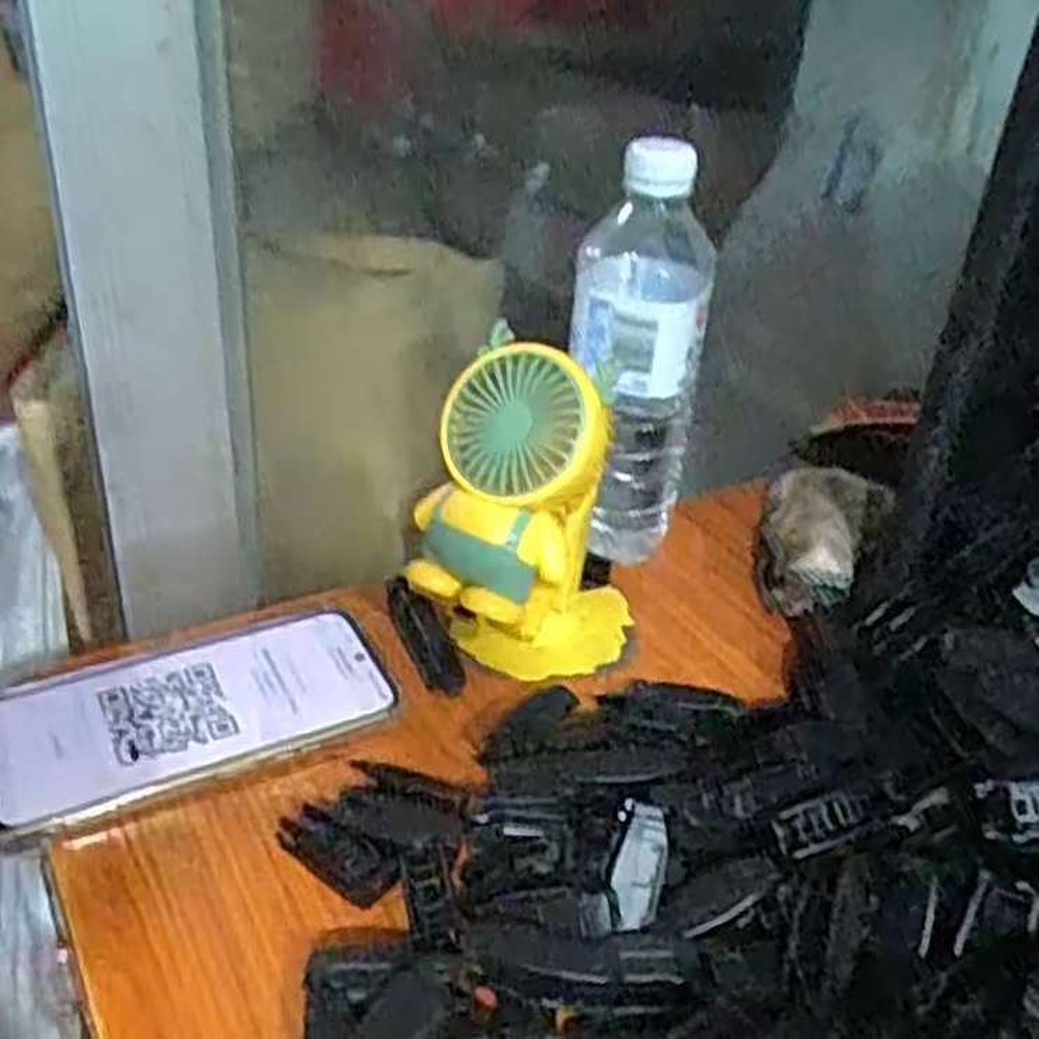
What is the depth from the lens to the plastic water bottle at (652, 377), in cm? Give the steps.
Edge pixels: (666, 136), (601, 558)
True size parallel to the image plane ≈ 21.5 cm
Apparent size = √((666 − 601)² + (558 − 136)²) = 427 px
Focal length ≈ 1070 px
Depth = focal length × true size / apparent size = 1070 × 21.5 / 427 = 53.9 cm
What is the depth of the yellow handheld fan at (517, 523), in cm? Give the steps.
Edge pixels: (497, 320), (535, 683)
True size parallel to the image plane ≈ 15.8 cm
Apparent size = √((535 − 497)² + (683 − 320)²) = 365 px
Depth = focal length × true size / apparent size = 1070 × 15.8 / 365 = 46.3 cm
